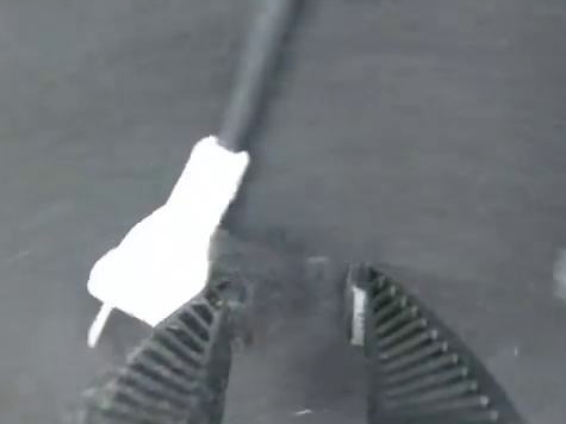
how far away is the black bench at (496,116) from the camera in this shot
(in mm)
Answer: 102
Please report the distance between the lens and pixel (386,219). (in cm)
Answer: 11.2
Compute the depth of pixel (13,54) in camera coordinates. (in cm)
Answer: 10.0
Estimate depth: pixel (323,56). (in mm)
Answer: 98
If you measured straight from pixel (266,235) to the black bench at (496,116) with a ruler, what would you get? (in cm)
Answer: 5.1
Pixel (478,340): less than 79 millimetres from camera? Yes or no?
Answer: No
